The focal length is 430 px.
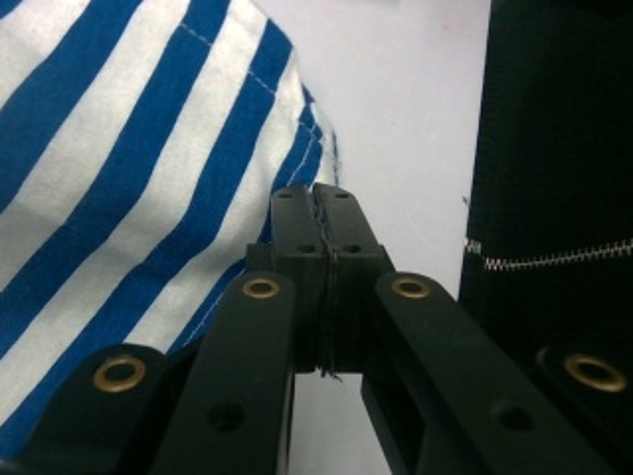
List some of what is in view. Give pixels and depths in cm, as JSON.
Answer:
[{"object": "striped garment", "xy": [58, 179], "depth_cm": 10.5}]

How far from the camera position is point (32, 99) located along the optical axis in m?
0.11

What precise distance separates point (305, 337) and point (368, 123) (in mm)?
90

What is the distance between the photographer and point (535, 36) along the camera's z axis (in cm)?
20.0

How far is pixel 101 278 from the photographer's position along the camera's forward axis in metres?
0.11

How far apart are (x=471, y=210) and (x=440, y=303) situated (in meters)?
0.09

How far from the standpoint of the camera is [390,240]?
0.454 ft

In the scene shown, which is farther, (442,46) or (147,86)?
(442,46)

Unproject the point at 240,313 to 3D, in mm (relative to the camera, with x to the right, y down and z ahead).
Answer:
(-13, 12, 69)

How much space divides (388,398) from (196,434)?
4.1cm

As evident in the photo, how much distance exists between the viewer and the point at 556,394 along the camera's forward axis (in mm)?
59

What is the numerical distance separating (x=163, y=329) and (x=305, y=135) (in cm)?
7.3

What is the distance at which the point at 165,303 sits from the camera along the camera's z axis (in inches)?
4.01

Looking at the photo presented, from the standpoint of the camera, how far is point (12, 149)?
104 mm

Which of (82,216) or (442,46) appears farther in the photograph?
(442,46)

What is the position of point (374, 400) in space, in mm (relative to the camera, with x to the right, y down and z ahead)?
(11, 31, 81)

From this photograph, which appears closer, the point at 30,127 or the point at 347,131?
the point at 30,127

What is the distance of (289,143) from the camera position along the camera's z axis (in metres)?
0.13
